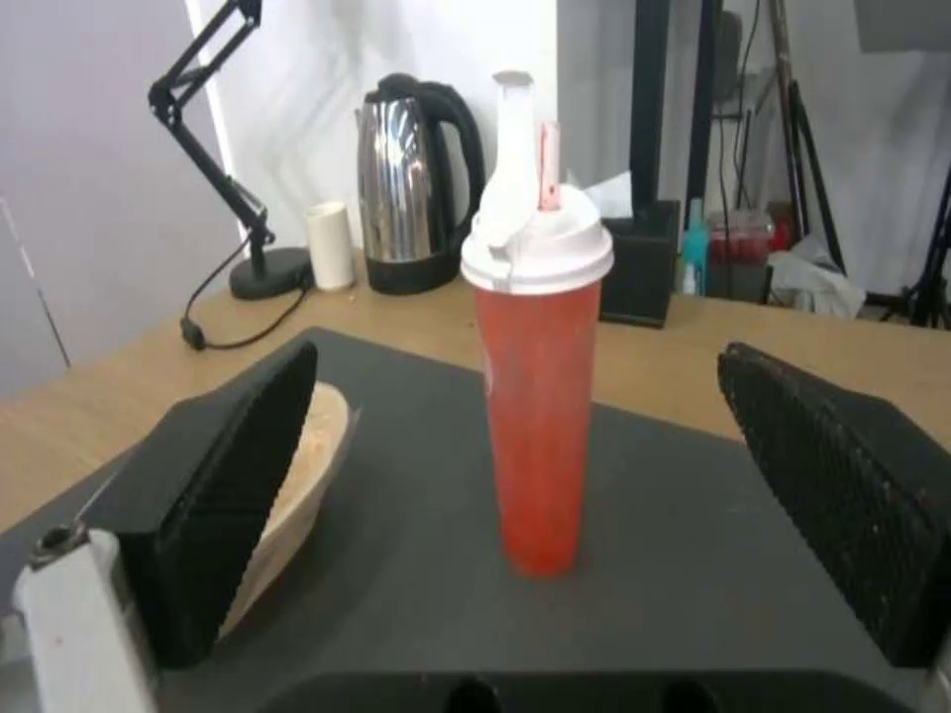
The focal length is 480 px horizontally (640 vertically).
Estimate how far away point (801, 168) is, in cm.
209.1
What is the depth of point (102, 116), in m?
0.96
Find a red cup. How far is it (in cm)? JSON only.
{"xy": [536, 335], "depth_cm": 25.8}
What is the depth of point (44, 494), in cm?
45.8
